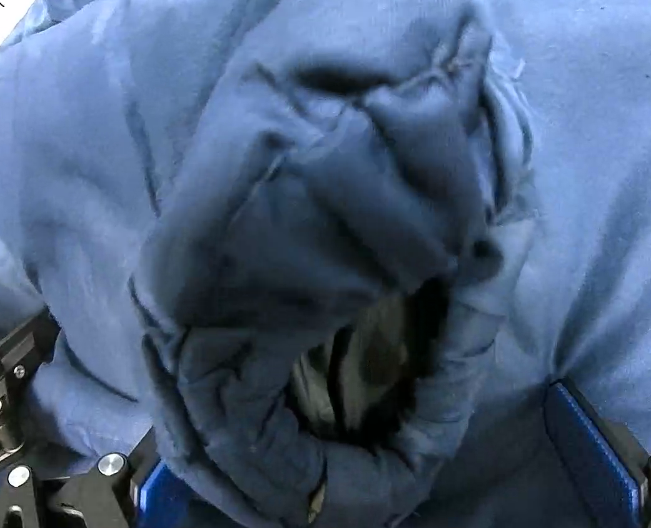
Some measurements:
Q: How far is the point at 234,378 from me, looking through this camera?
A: approximately 6.6 cm
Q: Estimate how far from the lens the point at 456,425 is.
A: approximately 8.6 cm
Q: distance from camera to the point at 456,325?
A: approximately 7.8 cm
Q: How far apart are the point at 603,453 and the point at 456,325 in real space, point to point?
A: approximately 4.9 cm
